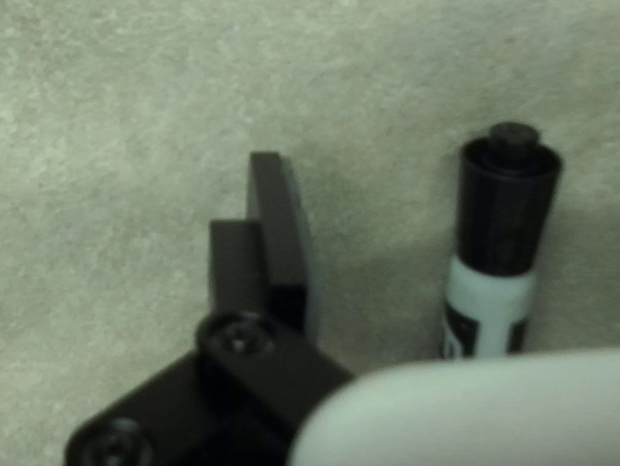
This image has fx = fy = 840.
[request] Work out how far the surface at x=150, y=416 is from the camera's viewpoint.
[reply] 10.2cm
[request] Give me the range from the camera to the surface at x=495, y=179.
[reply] 16.4cm
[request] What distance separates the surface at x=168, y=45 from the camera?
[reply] 15.7cm
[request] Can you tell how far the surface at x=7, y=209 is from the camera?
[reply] 17.2cm
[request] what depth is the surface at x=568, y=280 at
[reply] 19.7cm
